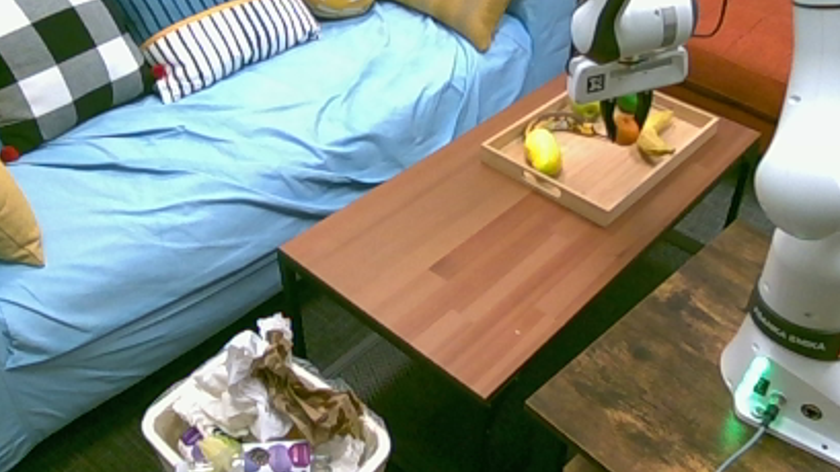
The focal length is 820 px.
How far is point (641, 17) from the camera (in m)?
1.121
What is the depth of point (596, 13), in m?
1.107
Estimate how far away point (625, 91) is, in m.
1.328
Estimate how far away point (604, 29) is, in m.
1.102
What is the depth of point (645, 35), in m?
1.128
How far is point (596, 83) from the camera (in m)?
1.305
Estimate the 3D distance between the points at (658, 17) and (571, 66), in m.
0.197
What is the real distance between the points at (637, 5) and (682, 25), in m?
0.073
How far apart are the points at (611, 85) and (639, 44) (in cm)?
18.7
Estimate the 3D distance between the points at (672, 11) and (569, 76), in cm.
22.5
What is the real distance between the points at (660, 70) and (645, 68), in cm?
2.6
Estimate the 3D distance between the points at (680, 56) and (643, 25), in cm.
21.8
